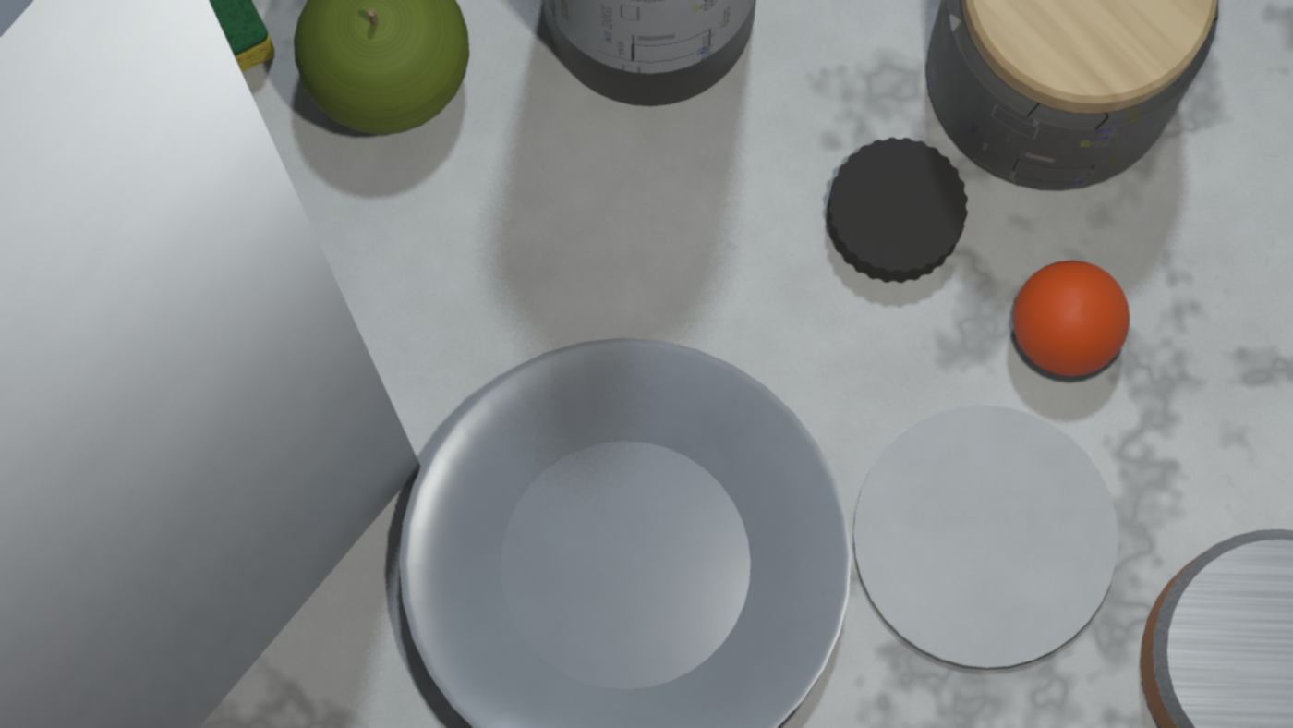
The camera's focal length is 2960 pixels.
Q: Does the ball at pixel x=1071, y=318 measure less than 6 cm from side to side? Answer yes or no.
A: yes
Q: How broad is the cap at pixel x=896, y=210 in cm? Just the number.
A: 4.8
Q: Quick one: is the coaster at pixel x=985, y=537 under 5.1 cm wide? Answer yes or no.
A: no
